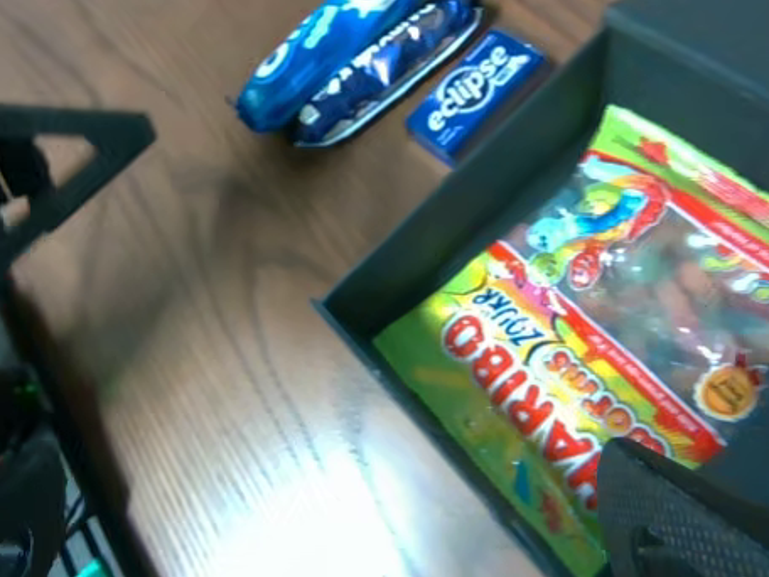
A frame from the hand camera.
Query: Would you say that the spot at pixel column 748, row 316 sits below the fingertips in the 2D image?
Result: no
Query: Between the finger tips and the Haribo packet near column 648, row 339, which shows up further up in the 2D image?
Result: the Haribo packet near column 648, row 339
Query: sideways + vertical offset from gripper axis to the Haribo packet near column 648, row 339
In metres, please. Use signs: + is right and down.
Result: (+0.144, +0.052)
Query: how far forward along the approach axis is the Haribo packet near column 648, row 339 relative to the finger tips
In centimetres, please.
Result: 13.9
